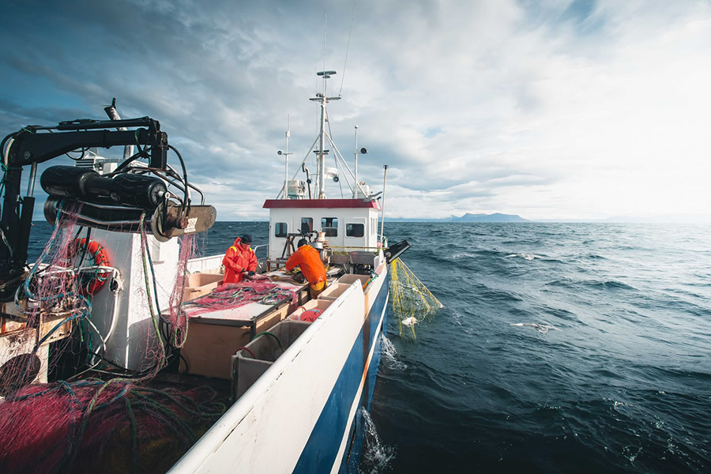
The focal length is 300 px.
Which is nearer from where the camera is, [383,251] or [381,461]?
[381,461]

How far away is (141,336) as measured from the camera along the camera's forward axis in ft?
11.4

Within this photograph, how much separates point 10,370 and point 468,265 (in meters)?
23.1

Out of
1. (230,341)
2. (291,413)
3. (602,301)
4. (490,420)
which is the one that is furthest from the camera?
(602,301)

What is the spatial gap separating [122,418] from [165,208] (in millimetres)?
1603

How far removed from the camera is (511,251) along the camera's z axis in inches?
1225

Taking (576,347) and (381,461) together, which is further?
(576,347)

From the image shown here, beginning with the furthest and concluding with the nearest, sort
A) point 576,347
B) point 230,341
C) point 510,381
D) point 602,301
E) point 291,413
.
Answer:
point 602,301 → point 576,347 → point 510,381 → point 230,341 → point 291,413

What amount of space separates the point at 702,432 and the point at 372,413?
211 inches

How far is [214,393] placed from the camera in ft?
9.49

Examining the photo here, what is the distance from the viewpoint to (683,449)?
4.48 meters

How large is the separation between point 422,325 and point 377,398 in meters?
4.46

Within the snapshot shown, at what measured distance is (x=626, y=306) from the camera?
12.4 metres

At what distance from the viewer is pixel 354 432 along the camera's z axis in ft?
13.3

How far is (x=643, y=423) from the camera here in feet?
16.5

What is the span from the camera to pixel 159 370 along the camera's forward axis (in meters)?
3.37

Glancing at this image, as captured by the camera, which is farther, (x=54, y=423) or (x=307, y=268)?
(x=307, y=268)

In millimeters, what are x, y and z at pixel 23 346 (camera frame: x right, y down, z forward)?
(-3069, 1011, 2732)

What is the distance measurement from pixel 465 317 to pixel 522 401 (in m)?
5.05

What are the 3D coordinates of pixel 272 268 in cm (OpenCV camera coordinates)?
(-239, 93, 855)

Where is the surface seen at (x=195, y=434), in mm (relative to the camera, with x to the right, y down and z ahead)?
(-1199, 1478, 2217)

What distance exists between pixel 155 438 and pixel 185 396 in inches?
18.2

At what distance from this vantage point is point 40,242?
32.3 meters
